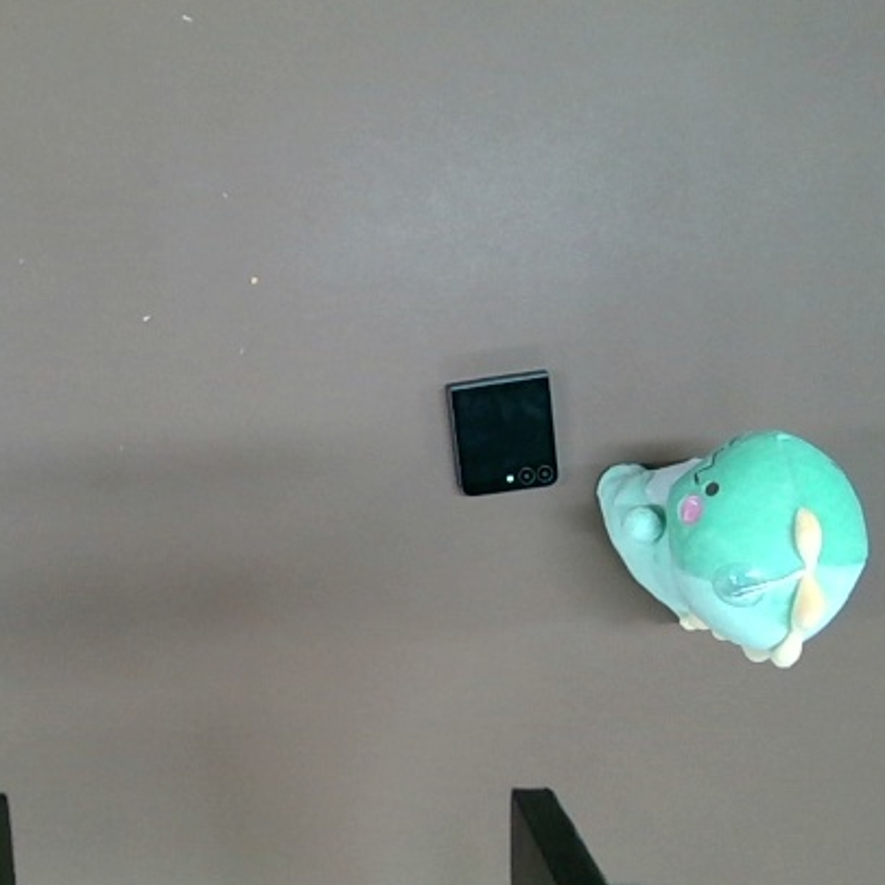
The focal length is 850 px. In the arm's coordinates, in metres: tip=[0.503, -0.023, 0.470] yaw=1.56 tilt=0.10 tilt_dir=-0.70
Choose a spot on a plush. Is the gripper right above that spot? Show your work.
Plush: at (737, 540)
Where the gripper would land: (339, 455)
Offset right in the image: about 0.221 m
Offset up in the image: about -0.023 m
Image right, in the arm's axes = (cos(yaw), sin(yaw)) = (cos(1.56), sin(1.56)) = (0.011, 1.000)
Image up, in the arm's axes = (-sin(yaw), cos(yaw)) = (-1.000, 0.011)
Move = offset right * image right + offset up * image up = 0.221 * (0.011, 1.000) + (-0.023) * (-1.000, 0.011) = (0.025, 0.221) m
Goal = tip + move = (0.503, -0.023) + (0.025, 0.221) = (0.528, 0.198) m
Distance to move = sqrt(0.025^2 + 0.221^2) = 0.222 m
Lined up (within 0.02 m)? 0.222 >= 0.02, so no
